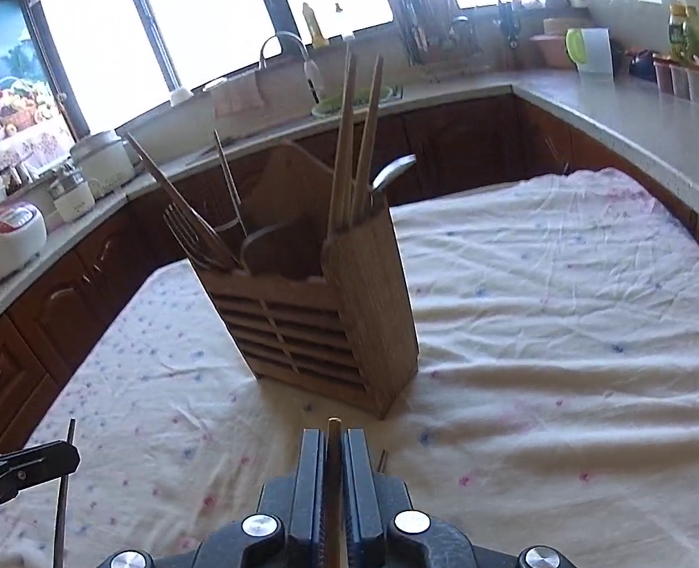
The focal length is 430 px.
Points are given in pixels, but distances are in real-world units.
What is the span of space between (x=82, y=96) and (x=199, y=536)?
259.6 centimetres

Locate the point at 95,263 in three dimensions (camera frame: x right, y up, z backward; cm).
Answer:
(-86.5, 9.0, -127.9)

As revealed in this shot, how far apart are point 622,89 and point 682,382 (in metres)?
0.936

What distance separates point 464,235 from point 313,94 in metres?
1.377

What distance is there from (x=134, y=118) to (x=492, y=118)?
1821 millimetres

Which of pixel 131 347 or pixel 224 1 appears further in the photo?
pixel 224 1

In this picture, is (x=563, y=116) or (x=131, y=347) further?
(x=563, y=116)

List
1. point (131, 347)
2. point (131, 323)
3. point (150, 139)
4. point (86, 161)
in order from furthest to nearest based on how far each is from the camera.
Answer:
point (150, 139)
point (86, 161)
point (131, 323)
point (131, 347)

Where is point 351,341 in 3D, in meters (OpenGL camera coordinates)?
(0.001, -0.036, -0.262)

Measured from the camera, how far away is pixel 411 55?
4.743ft

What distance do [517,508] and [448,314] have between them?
196mm

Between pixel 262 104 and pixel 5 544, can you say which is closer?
pixel 5 544

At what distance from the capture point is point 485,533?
19.8 cm

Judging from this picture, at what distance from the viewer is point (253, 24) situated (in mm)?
1762

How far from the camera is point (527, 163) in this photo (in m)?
1.198

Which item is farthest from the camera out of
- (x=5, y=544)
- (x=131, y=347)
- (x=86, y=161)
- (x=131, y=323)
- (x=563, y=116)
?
(x=86, y=161)

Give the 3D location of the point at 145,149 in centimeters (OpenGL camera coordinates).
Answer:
(-103.1, 72.0, -195.0)

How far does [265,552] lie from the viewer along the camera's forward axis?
6.8cm

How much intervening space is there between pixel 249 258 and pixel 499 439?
0.661 feet

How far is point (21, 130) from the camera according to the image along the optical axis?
1.620m

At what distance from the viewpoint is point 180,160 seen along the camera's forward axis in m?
1.701

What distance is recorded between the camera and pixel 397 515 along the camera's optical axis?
7.7 cm

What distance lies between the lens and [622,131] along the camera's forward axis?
544mm
